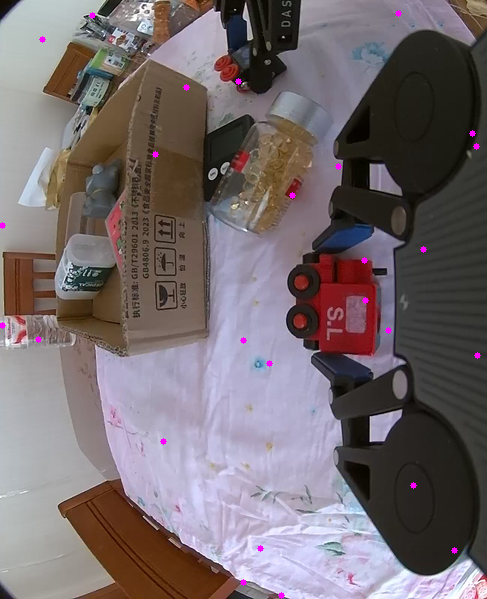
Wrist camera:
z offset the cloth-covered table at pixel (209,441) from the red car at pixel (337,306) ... 0.098 m.
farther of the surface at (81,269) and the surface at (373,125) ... The surface at (81,269).
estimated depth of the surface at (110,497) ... 0.429 m.
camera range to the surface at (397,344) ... 0.060 m.
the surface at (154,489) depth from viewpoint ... 0.305 m.
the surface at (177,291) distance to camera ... 0.198 m.
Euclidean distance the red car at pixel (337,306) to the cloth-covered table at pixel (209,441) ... 0.176 m.
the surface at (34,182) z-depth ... 0.387 m.
